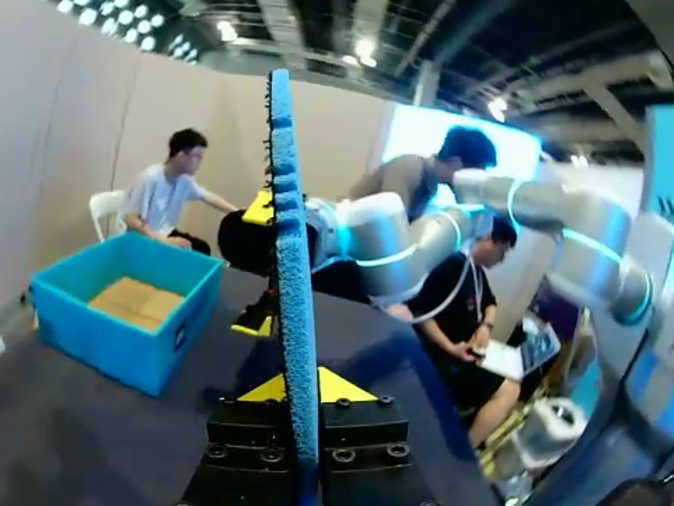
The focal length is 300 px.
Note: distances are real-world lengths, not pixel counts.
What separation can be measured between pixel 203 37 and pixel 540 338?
6976mm

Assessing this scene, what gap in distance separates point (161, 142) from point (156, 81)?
0.547 meters

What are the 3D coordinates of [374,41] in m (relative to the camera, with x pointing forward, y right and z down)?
(4.361, 0.784, -3.825)

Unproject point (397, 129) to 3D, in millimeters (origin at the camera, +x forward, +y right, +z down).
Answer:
(1989, 449, -887)

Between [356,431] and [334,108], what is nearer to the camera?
[356,431]

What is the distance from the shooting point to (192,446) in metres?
0.338

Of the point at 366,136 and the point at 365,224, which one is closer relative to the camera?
the point at 365,224

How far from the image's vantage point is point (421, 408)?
1.979 feet

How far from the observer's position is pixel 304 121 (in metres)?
2.253

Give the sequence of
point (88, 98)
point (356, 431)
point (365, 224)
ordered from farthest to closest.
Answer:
point (88, 98) → point (365, 224) → point (356, 431)

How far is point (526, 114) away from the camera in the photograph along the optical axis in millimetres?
4816

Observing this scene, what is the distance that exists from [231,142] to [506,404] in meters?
2.732

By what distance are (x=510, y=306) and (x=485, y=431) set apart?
1.551m

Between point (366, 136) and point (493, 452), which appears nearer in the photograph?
point (493, 452)

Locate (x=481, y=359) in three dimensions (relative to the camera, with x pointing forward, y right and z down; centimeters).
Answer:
(123.0, 69.7, 49.8)

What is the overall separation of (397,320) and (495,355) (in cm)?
76.4

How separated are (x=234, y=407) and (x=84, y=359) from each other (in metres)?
0.528

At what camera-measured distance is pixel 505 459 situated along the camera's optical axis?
1.227 m

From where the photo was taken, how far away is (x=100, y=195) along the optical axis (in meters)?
1.365

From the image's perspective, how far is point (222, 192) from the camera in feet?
8.203

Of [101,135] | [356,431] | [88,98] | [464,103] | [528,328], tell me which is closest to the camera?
[356,431]

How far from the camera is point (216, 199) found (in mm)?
1883

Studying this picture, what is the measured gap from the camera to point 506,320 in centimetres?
237.0
